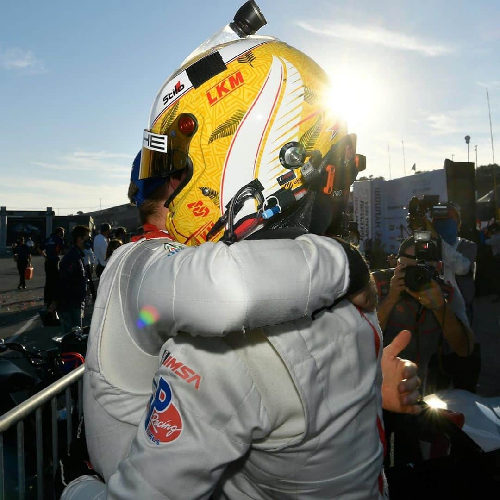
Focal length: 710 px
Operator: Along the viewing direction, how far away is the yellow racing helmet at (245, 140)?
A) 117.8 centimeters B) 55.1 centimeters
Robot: A
